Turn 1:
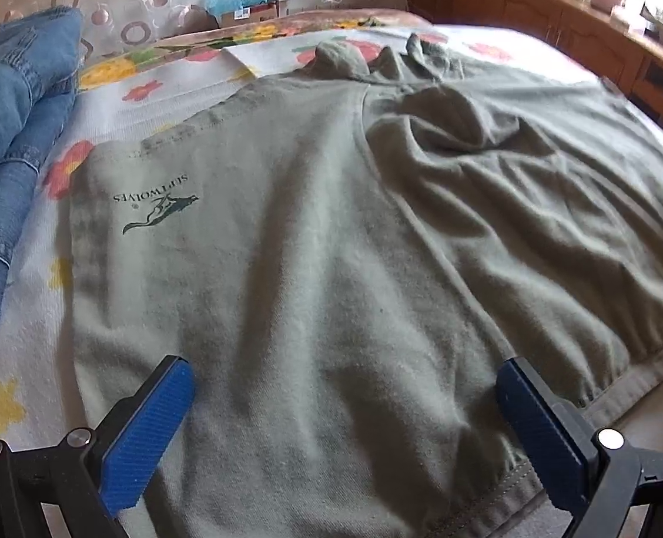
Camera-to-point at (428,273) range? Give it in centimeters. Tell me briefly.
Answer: Its depth is about 13.1 centimeters.
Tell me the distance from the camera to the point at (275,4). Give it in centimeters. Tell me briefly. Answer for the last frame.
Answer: Around 135.9 centimeters.
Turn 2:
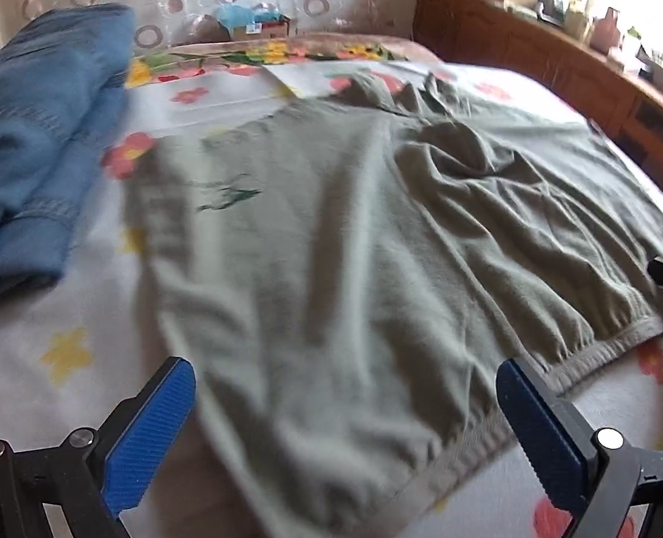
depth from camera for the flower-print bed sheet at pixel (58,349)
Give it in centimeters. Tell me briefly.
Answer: Estimated at 12.9 centimeters.
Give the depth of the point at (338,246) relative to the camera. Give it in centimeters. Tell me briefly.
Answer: It's 17.4 centimeters away.
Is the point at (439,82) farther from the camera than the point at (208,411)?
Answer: yep
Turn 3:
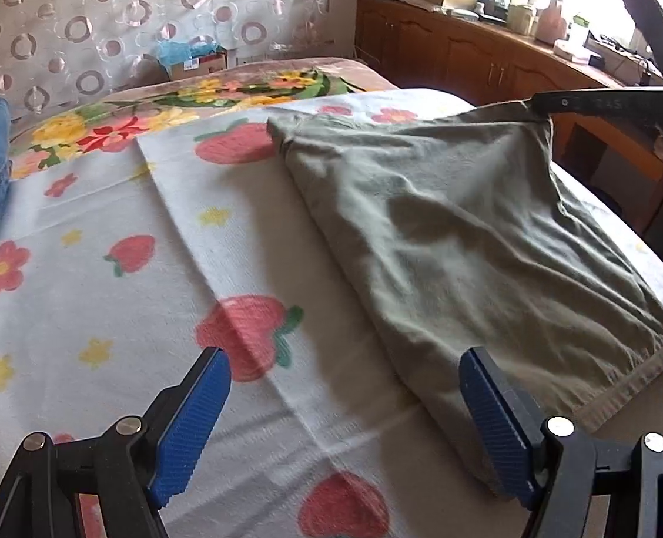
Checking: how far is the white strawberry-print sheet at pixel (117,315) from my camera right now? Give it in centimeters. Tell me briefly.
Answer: Looks like 16.6 centimeters.
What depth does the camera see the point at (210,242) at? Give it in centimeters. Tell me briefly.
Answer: I'd say 20.4 centimeters.
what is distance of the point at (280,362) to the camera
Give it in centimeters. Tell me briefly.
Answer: 15.6 centimeters from the camera.
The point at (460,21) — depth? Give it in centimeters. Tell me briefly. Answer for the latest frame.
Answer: Roughly 119.3 centimeters from the viewpoint.
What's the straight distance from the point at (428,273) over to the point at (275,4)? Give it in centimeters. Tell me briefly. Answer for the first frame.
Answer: Just about 176.4 centimeters.
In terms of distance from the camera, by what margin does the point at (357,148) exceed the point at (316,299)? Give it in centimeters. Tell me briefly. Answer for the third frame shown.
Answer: Around 6.1 centimeters, I think.
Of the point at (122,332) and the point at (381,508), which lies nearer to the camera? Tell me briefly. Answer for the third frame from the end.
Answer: The point at (381,508) is closer.
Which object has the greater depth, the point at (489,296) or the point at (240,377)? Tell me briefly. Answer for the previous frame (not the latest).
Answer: The point at (489,296), I'd say.
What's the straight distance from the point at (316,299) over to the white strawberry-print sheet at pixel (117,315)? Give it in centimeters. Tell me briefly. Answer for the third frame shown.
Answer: Approximately 10.6 centimeters.
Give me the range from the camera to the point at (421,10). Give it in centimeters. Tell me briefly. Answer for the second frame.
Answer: It's about 167.8 centimeters away.
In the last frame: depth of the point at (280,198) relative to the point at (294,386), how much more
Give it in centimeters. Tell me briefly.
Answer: 8.6 centimeters, approximately.
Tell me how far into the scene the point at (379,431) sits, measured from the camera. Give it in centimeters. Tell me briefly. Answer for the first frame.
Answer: Looks like 9.7 centimeters.
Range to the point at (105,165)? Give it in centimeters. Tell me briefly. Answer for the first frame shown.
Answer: I'd estimate 16.4 centimeters.
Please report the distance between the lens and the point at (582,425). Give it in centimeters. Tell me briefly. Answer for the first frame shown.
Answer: It's roughly 6.5 centimeters from the lens.
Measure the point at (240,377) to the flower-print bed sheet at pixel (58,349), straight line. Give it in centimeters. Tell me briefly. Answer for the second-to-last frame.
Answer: Looks like 9.1 centimeters.
